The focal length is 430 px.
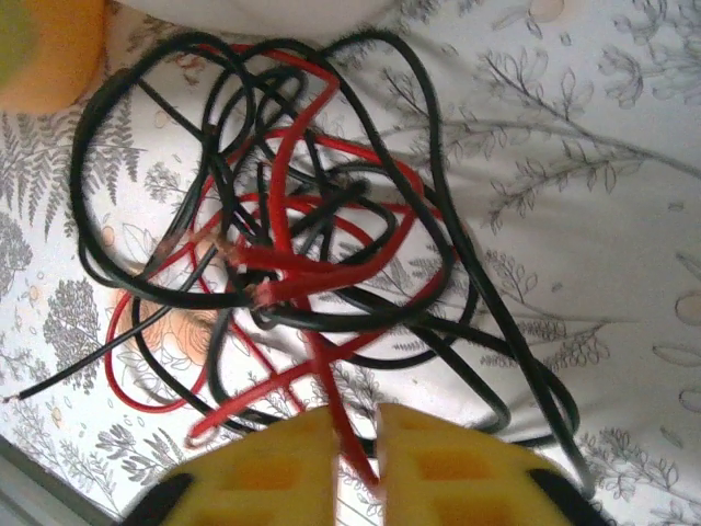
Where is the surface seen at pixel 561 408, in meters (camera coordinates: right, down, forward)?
(0.056, 0.040, 0.115)

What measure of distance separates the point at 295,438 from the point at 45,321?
0.241 m

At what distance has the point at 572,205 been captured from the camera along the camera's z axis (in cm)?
11.6

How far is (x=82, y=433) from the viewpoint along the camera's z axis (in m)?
0.232

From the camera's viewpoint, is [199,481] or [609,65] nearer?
[199,481]

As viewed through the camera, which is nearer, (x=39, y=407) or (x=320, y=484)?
(x=320, y=484)

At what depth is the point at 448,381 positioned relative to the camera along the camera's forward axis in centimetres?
13.4

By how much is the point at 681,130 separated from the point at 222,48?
0.147 meters

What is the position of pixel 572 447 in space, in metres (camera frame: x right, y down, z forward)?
(0.054, 0.046, 0.105)

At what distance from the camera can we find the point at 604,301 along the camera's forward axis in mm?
113

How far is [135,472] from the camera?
211mm

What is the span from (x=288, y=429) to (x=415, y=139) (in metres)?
0.096

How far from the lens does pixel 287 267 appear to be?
9.2 cm

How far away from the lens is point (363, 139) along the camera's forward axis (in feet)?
0.477

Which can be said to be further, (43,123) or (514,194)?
(43,123)

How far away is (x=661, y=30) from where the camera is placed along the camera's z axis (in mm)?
105

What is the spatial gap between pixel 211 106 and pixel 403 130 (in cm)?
8.7
